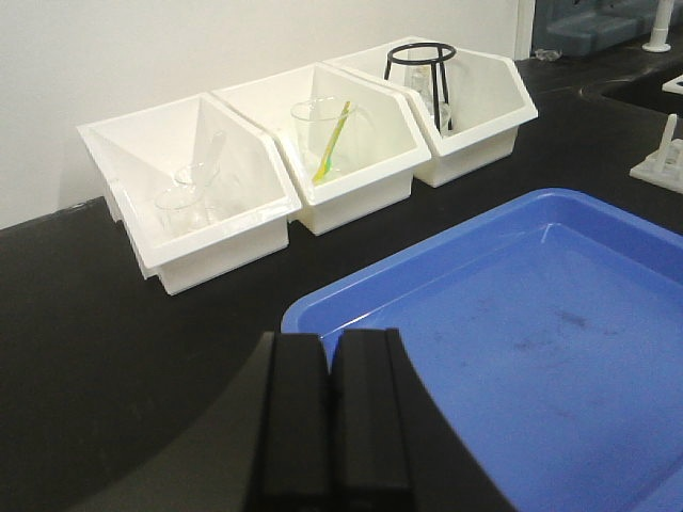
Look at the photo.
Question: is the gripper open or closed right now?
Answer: it looks closed, or very nearly, since the two dark fingers are right next to each other.

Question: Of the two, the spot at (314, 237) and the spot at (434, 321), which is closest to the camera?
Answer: the spot at (434, 321)

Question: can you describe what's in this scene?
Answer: a dark gripper reaches in from the bottom of the view over a black tabletop, with a big shallow blue tray on the right. behind it, three white open bins stand in a row against a pale wall, holding clear cups or beakers and a few other items. more lab-looking things, including white pieces with upright posts, are partly in view at the right.

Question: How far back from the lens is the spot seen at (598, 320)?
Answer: ~42.6 cm

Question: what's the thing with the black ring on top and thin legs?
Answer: it looks like a small black metal tripod stand, sitting in one of the white bins.

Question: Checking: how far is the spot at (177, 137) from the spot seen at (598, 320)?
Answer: ~49.9 cm

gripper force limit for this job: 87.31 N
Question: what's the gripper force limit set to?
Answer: it's set to 87.31 N.

